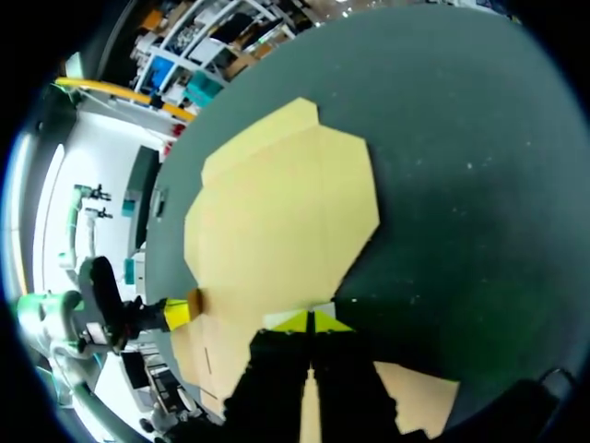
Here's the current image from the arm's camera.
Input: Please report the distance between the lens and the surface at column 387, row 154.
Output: roughly 110 millimetres
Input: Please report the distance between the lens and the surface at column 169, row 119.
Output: roughly 2162 millimetres
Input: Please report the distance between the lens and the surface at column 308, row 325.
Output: roughly 91 millimetres
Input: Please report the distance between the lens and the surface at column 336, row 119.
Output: roughly 135 millimetres
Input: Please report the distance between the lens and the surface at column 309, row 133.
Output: roughly 147 millimetres
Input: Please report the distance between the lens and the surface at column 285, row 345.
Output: roughly 66 millimetres
